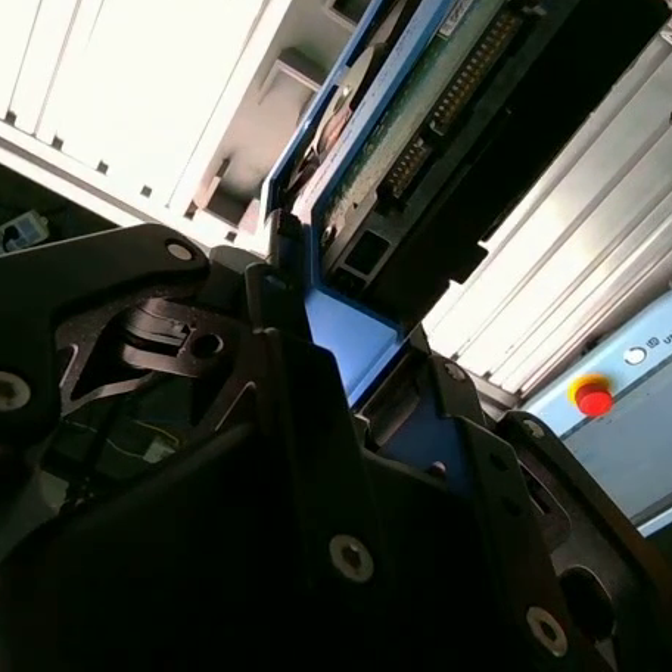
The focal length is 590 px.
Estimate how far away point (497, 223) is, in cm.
12.2
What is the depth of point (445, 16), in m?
0.127
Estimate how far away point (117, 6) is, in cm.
41.0
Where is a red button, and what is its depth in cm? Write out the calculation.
Pixel: (593, 398)
Opposite edges: (575, 400), (612, 400)
Span in pixels = 612 - 575 = 37 px
Real span ≈ 3.0 cm
Depth = focal length * real span / span in pixels = 590 * 3.0 / 37 = 47.8 cm
